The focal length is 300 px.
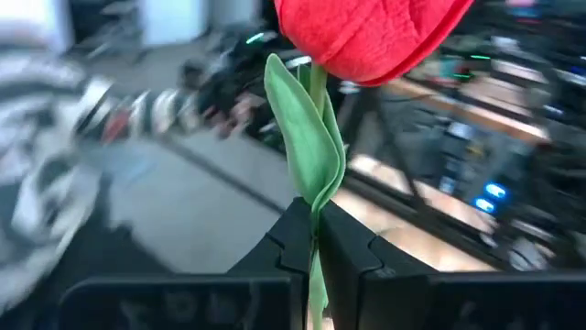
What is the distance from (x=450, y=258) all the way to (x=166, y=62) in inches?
135.92

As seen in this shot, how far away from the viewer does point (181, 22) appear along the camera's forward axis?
11.859 ft

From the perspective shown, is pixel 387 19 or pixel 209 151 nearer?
pixel 387 19

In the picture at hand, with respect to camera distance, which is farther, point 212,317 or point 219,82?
point 219,82

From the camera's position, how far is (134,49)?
321.9 cm

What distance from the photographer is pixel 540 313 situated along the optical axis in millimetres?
35

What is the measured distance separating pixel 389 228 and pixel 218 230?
1.194m

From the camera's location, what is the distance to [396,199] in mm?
678

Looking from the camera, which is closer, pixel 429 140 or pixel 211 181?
pixel 429 140

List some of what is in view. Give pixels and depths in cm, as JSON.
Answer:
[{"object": "red tulip", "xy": [366, 32], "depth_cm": 8.9}]

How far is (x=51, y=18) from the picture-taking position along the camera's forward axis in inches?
99.83

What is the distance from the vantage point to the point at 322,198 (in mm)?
103

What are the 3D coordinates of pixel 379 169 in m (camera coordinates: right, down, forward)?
(0.229, 0.016, 0.775)

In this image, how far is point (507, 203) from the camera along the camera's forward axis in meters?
0.593

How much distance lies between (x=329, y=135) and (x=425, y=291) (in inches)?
2.92

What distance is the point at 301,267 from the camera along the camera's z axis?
0.061m

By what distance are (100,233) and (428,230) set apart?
78.9 cm

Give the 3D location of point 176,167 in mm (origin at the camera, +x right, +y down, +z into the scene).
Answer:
(-759, 28, 1972)
